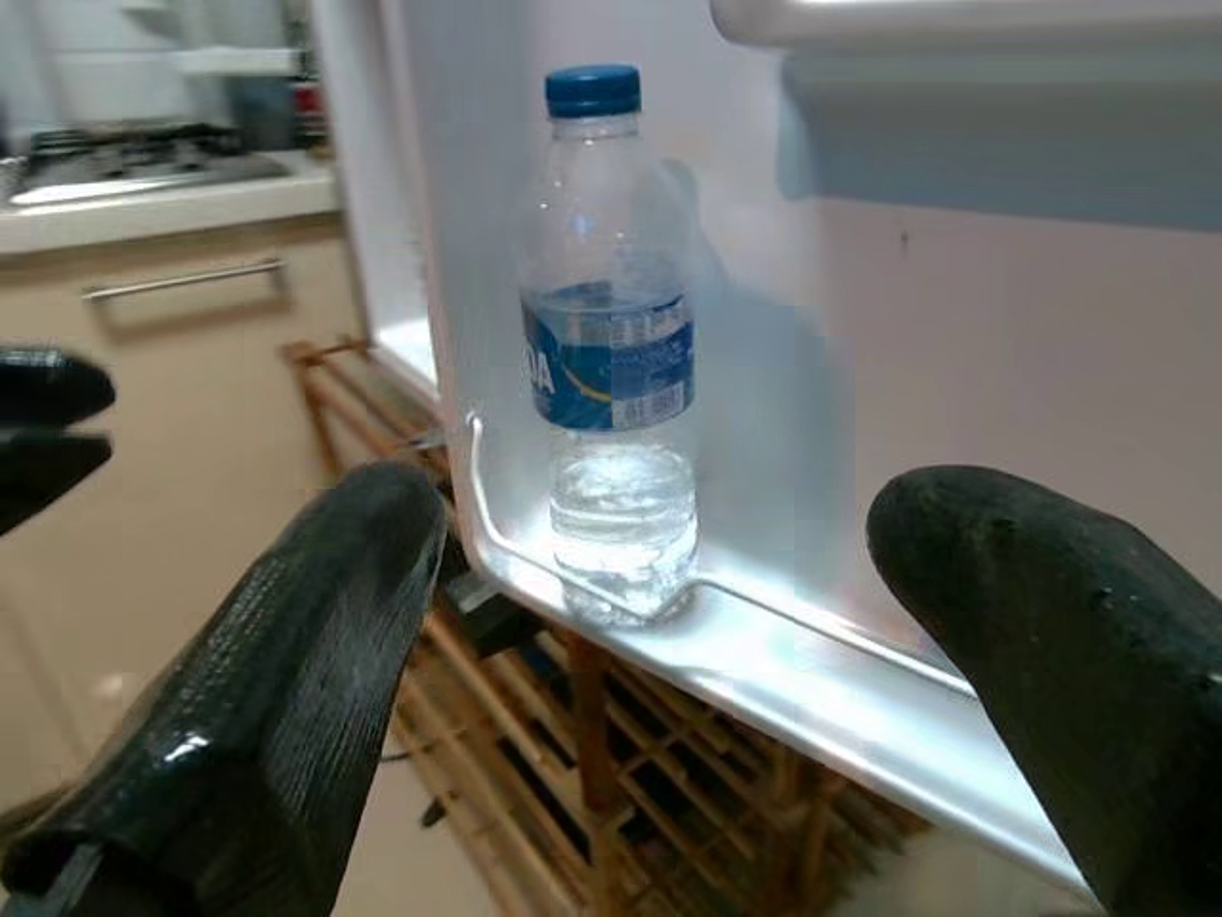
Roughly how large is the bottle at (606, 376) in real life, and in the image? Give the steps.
Real span ≈ 20.1 cm
Opposite edges: (602, 65), (610, 623)
Span in the image = sqrt((610 - 602)^2 + (623 - 65)^2) = 558 px
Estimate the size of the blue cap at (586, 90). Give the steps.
Real span ≈ 2.7 cm
Opposite edges: (546, 94), (637, 87)
Span in the image = sqrt((637 - 546)^2 + (94 - 87)^2) = 91 px
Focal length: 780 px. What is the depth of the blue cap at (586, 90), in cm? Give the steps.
Depth = focal length * real span / span in the image = 780 * 2.7 / 91 = 23.1 cm
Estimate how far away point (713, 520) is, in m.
0.327
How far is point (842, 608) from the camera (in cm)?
30.3
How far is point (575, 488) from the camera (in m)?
0.291
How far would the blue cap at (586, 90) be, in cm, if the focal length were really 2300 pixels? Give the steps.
Depth = focal length * real span / span in the image = 2300 * 2.7 / 91 = 68.2 cm
